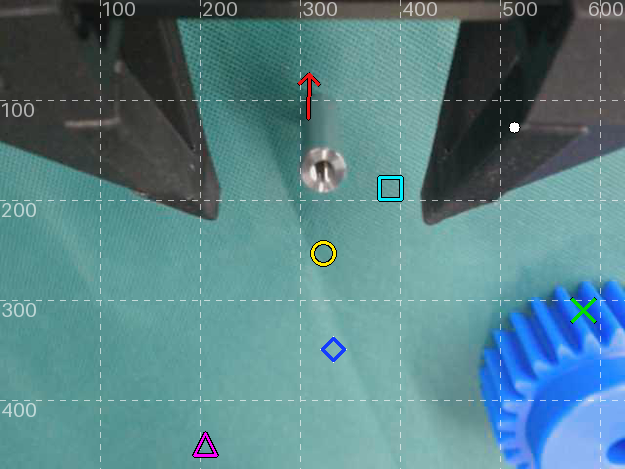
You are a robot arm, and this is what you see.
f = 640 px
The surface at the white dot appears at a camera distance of 98mm.
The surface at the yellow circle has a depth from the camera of 227mm.
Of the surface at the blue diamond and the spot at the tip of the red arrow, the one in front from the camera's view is the spot at the tip of the red arrow.
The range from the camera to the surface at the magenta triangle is 272mm.
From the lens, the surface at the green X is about 226mm away.
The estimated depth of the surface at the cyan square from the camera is 215mm.
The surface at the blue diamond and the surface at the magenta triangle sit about 75mm from each other.
